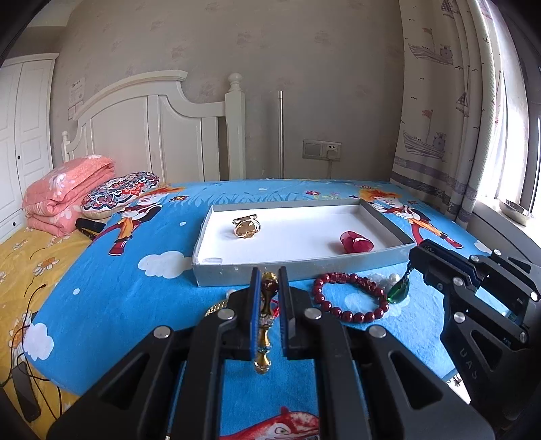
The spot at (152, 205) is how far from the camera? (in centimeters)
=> 43.9cm
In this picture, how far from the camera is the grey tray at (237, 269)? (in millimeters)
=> 218mm
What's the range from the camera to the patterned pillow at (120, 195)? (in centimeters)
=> 61.0cm
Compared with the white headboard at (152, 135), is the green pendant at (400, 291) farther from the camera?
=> no
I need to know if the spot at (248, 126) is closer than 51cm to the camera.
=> no
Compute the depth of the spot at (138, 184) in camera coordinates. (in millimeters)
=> 675mm
